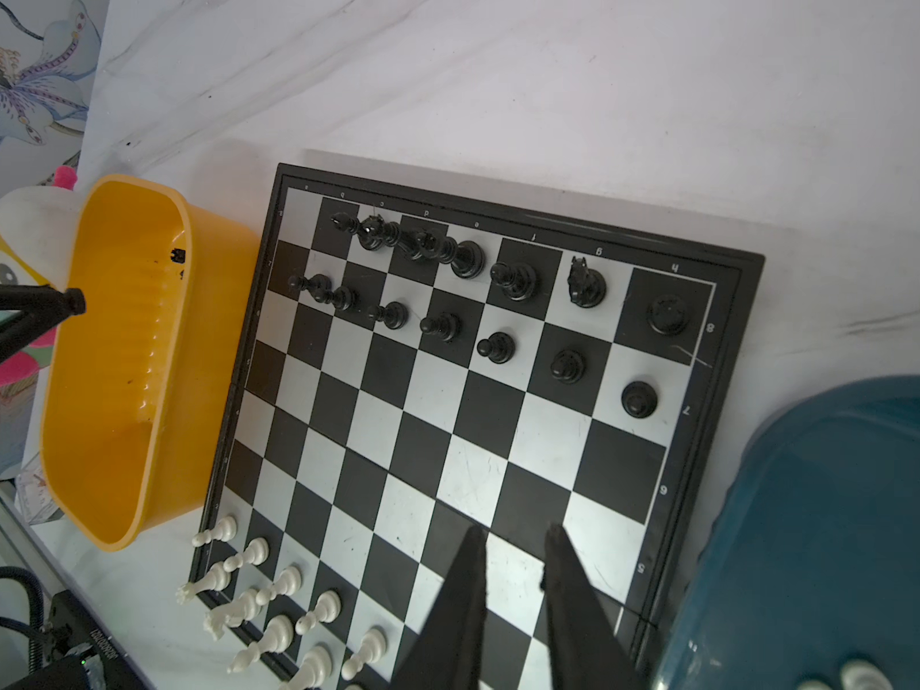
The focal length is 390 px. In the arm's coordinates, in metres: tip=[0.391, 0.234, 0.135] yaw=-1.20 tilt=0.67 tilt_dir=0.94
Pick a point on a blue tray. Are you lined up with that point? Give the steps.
Blue tray: pixel (892, 547)
Going straight down, the gripper lands at: (588, 455)
Error right in the image ≈ 0.118 m
Error up in the image ≈ -0.028 m
Image right, in the arm's axes = (cos(yaw), sin(yaw)) = (cos(-1.20), sin(-1.20)) = (0.362, -0.932)
Image up, in the arm's axes = (-sin(yaw), cos(yaw)) = (0.932, 0.362)
Move = error right × image right + error up × image up = 0.118 × (0.362, -0.932) + (-0.028) × (0.932, 0.362) = (0.017, -0.120) m
Goal = tip + move = (0.391, 0.234) + (0.017, -0.120) = (0.408, 0.114) m
Length of the move = √(0.017² + (-0.120)²) = 0.121 m
Lined up (within 0.02 m)? 0.121 ≥ 0.02, so no
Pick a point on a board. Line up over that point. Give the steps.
Board: pixel (386, 439)
Going straight down, the gripper lands at: (588, 455)
Error right in the image ≈ -0.124 m
Error up in the image ≈ -0.001 m
Image right, in the arm's axes = (cos(yaw), sin(yaw)) = (cos(-1.20), sin(-1.20)) = (0.362, -0.932)
Image up, in the arm's axes = (-sin(yaw), cos(yaw)) = (0.932, 0.362)
Move = error right × image right + error up × image up = -0.124 × (0.362, -0.932) + (-0.001) × (0.932, 0.362) = (-0.046, 0.115) m
Goal = tip + move = (0.391, 0.234) + (-0.046, 0.115) = (0.345, 0.349) m
Length of the move = √((-0.046)² + 0.115²) = 0.124 m
Lined up to begin with (within 0.02 m)? 0.124 ≥ 0.02, so no
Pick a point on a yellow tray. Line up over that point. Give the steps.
Yellow tray: pixel (144, 355)
Going straight down, the gripper lands at: (588, 455)
Error right in the image ≈ -0.418 m
Error up in the image ≈ 0.048 m
Image right, in the arm's axes = (cos(yaw), sin(yaw)) = (cos(-1.20), sin(-1.20)) = (0.362, -0.932)
Image up, in the arm's axes = (-sin(yaw), cos(yaw)) = (0.932, 0.362)
Move = error right × image right + error up × image up = -0.418 × (0.362, -0.932) + 0.048 × (0.932, 0.362) = (-0.107, 0.407) m
Goal = tip + move = (0.391, 0.234) + (-0.107, 0.407) = (0.284, 0.641) m
Length of the move = √((-0.107)² + 0.407²) = 0.421 m
Lined up to begin with (within 0.02 m)? 0.421 ≥ 0.02, so no
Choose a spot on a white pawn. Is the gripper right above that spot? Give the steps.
White pawn: pixel (328, 605)
Going straight down, the gripper lands at: (588, 455)
Error right in the image ≈ -0.162 m
Error up in the image ≈ -0.098 m
Image right, in the arm's axes = (cos(yaw), sin(yaw)) = (cos(-1.20), sin(-1.20)) = (0.362, -0.932)
Image up, in the arm's axes = (-sin(yaw), cos(yaw)) = (0.932, 0.362)
Move = error right × image right + error up × image up = -0.162 × (0.362, -0.932) + (-0.098) × (0.932, 0.362) = (-0.150, 0.116) m
Goal = tip + move = (0.391, 0.234) + (-0.150, 0.116) = (0.241, 0.350) m
Length of the move = √((-0.150)² + 0.116²) = 0.190 m
Lined up (within 0.02 m)? 0.190 ≥ 0.02, so no
